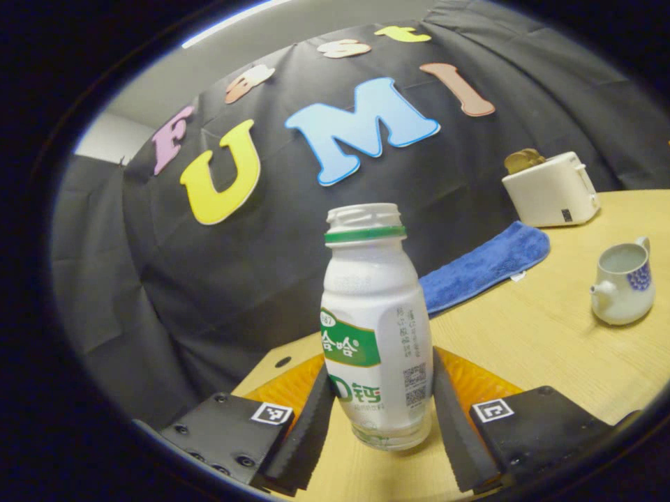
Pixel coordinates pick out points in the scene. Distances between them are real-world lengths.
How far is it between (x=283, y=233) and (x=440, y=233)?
42.6 cm

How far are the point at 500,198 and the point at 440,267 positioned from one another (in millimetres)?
289

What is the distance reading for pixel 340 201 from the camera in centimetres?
57.2

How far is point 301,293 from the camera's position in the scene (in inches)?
24.60

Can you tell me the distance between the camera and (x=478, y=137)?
0.47 meters

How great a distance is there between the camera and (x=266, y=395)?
0.08m

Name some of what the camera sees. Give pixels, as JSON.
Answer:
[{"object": "water bottle", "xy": [375, 335]}]

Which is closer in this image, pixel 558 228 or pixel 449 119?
pixel 558 228

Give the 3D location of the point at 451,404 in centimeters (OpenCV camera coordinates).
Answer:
(4.4, 7.3, 6.2)

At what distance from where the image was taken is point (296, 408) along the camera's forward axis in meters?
0.07

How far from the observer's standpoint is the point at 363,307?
88 mm

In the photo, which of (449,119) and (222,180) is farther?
(222,180)

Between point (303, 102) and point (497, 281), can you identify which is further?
point (303, 102)

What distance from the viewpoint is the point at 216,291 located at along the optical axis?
0.68 m

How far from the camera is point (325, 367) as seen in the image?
0.11 m

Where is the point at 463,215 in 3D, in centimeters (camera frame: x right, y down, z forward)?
(33.5, -10.9, 51.2)

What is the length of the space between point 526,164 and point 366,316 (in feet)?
1.85

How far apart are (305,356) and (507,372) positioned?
0.46m
